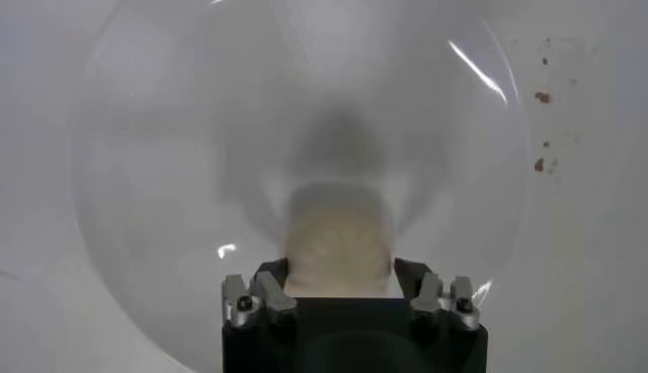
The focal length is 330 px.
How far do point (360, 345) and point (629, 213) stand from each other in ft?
0.980

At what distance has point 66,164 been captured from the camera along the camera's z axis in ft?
0.737

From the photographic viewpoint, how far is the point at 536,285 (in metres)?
0.278

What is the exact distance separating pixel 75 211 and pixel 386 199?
209 mm

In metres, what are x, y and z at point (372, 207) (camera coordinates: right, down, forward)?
(0.034, 0.015, 0.252)

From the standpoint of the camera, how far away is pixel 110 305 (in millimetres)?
232

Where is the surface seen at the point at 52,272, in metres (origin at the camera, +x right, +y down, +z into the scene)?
(-0.190, 0.058, 0.226)

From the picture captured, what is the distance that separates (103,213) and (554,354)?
1.214 ft

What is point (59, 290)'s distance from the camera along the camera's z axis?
0.228 meters

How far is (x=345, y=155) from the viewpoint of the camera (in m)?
0.248

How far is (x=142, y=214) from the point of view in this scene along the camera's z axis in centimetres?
22.1

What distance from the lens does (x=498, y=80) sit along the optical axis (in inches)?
9.71

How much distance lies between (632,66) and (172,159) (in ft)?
1.241

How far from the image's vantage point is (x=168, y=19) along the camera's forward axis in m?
0.211

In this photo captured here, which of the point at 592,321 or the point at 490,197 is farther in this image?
the point at 592,321

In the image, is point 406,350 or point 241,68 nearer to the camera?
point 406,350

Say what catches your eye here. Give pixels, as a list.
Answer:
- round cream-white dough bun (337,243)

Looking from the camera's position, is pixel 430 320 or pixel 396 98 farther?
pixel 396 98
